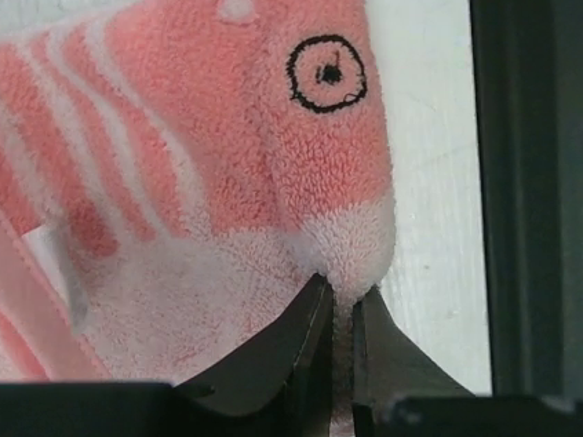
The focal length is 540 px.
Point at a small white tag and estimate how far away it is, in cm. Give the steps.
Position in the image: (44, 240)
Endpoints: (37, 229), (85, 315)
Size in pixels = sqrt((85 - 37)^2 + (315 - 229)^2) = 98 px
Real size ≈ 3.3 cm
Distance from the camera = focal length * real size / size in pixels = 540 * 3.3 / 98 = 18.2 cm
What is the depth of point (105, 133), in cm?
16.5
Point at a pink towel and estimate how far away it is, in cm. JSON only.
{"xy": [149, 167], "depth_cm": 16.7}
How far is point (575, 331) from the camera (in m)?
0.259
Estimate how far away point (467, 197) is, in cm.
23.4
